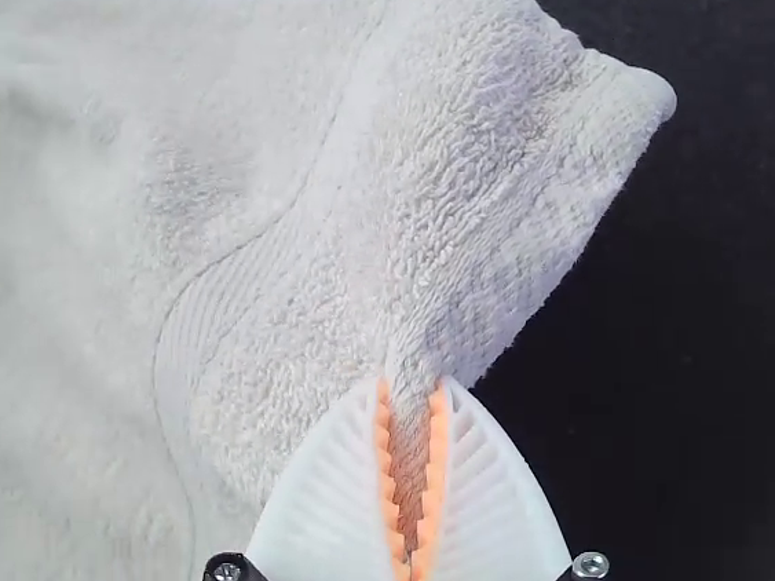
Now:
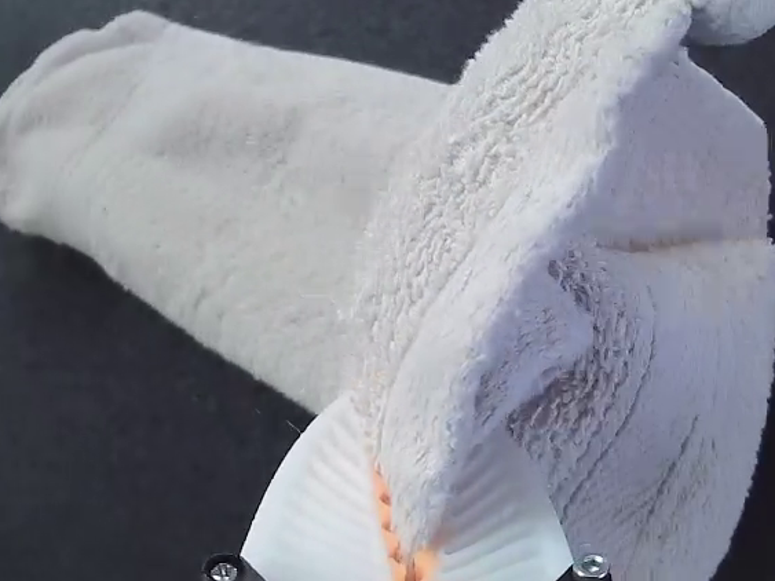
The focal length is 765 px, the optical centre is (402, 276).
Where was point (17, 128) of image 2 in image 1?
out of view
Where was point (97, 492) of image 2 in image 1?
out of view
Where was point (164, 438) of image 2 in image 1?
out of view
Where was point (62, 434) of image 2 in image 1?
out of view
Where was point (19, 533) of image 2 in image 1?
out of view
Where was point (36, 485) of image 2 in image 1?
out of view
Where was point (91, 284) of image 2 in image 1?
out of view
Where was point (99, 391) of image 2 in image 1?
out of view
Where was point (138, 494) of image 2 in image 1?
out of view
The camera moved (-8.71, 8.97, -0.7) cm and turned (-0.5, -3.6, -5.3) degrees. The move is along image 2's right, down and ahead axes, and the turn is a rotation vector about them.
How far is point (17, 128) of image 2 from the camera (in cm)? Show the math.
Same point in image 1: out of view, so can't triangulate
Estimated depth ≈ 27.1 cm
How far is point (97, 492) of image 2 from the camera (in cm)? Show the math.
Same point in image 1: out of view, so can't triangulate
Estimated depth ≈ 25.8 cm
